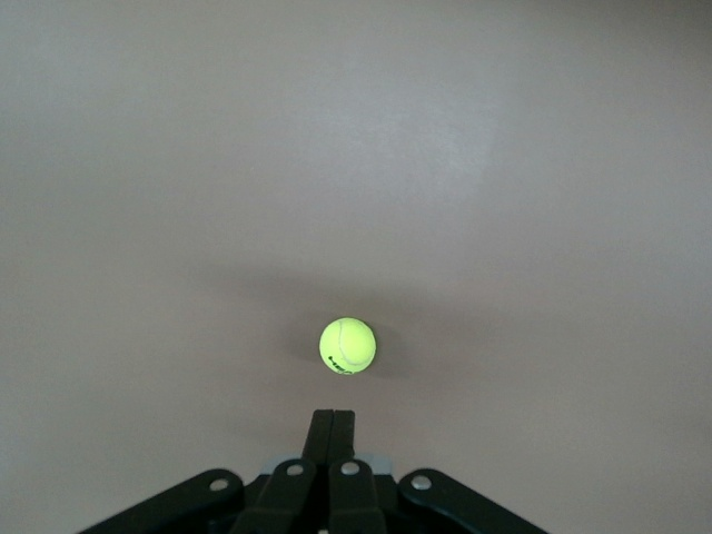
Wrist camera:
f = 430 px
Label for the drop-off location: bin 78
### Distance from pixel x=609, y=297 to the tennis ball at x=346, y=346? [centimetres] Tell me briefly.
About 32.0 centimetres, straight-line.

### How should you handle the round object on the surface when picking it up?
Center your fingers around it and close them gently so it doesn't roll away.

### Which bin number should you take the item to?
You should take it to bin 78.

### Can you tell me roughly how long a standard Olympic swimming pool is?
A standard Olympic swimming pool is 50 metres long.

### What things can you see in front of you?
I can see a tennis ball on a plain greyish surface, along with my own black gripper.

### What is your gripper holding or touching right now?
Nothing at all

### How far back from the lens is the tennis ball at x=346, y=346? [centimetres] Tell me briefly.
Approximately 47.2 centimetres.

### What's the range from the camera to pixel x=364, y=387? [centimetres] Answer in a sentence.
Pixel x=364, y=387 sits about 55.3 centimetres away.

